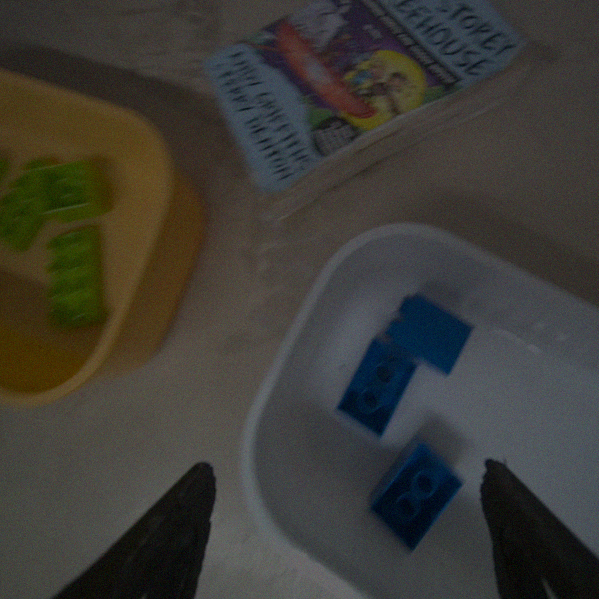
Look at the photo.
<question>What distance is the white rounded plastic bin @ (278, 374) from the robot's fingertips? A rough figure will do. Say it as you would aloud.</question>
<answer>eight centimetres</answer>
